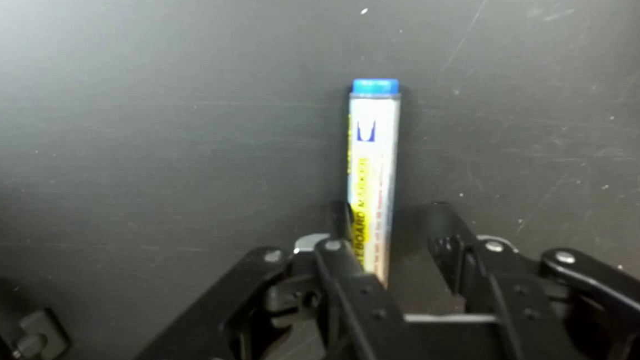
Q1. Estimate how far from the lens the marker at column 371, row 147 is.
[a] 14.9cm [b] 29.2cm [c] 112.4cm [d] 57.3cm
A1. a

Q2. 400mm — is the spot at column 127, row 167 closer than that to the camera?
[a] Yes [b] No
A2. a

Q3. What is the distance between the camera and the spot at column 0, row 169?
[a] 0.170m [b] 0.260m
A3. a

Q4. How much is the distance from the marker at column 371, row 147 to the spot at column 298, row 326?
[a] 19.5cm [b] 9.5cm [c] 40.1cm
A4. b

